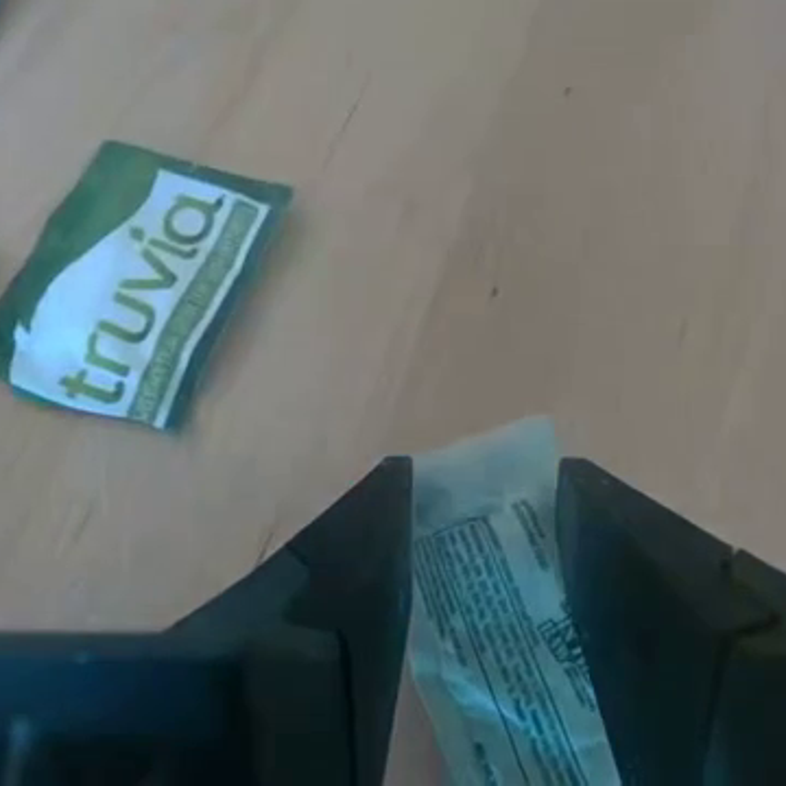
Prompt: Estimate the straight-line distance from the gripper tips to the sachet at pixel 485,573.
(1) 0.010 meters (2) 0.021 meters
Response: (1) 0.010 meters

